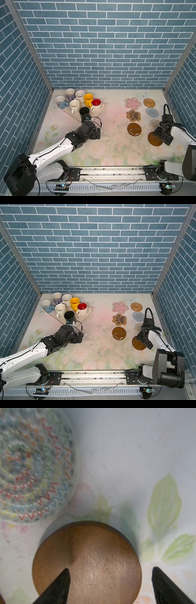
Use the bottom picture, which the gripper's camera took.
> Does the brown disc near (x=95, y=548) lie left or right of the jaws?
left
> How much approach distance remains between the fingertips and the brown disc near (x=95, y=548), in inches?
0.5 in
